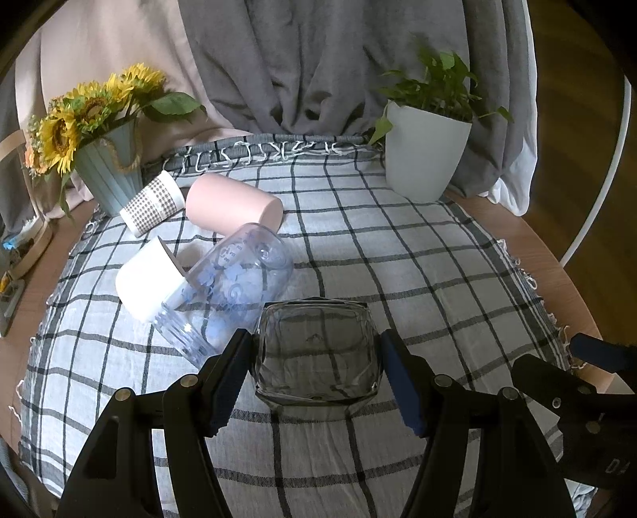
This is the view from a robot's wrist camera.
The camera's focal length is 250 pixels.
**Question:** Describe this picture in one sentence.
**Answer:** A black gripper reaches around a clear square glass on a round table with a checked cloth, where several cups lie on their sides near a potted plant and a container of sunflowers.

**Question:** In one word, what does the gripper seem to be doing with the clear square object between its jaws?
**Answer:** Grasping

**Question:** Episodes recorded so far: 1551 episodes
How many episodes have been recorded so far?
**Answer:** 1551 episodes have been recorded so far.

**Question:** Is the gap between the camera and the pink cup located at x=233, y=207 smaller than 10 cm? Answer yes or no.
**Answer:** No

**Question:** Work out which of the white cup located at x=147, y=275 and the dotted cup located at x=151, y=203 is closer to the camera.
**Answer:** white cup

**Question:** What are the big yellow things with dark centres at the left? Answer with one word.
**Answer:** Sunflowers

